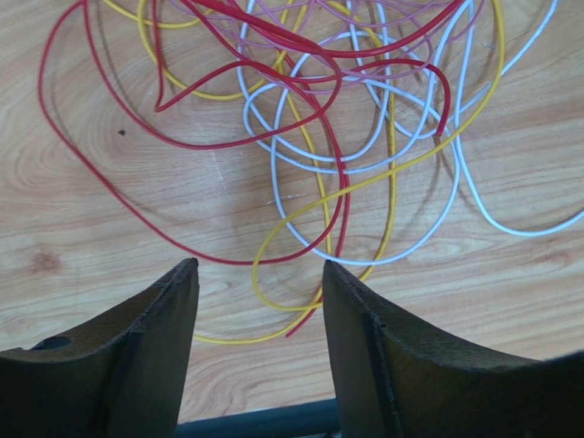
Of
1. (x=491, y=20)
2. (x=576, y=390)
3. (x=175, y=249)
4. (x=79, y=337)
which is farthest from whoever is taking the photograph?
(x=175, y=249)

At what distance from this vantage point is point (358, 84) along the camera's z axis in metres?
0.177

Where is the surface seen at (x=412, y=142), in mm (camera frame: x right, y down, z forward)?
(53, -34, 179)

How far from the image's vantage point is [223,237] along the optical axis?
0.197 m

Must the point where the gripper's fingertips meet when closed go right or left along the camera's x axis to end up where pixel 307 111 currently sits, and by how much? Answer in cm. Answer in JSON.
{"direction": "right", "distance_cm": 1.9}

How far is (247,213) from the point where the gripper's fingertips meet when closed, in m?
0.052

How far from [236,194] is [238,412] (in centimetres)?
12.9

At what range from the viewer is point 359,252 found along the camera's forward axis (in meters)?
0.199

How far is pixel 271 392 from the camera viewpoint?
22.2 centimetres

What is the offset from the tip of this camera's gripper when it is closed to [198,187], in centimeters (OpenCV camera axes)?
(-3.4, -3.6, 4.2)

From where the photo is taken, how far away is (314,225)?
0.195 metres

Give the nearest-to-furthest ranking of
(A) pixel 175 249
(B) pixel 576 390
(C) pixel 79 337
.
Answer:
(B) pixel 576 390
(C) pixel 79 337
(A) pixel 175 249

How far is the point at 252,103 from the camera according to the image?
0.175 metres

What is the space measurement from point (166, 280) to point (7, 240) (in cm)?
14.1

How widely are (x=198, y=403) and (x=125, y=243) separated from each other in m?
0.103

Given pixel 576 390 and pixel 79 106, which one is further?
pixel 79 106

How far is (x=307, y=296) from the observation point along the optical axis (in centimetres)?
20.5

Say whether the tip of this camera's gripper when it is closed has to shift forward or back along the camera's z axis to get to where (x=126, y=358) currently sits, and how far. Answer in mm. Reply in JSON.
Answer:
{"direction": "back", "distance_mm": 79}

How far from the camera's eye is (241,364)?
21.7 cm

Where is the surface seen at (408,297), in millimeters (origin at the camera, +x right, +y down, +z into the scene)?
(59, 40, 205)

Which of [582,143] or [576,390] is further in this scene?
[582,143]

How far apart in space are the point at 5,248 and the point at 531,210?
26.7cm

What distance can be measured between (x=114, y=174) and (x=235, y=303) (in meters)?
0.090

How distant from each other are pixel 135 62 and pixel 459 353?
0.173m

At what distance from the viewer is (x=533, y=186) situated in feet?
0.620

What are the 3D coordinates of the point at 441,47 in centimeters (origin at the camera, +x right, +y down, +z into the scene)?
(5.8, -6.6, 15.7)

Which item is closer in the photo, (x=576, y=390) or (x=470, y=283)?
(x=576, y=390)
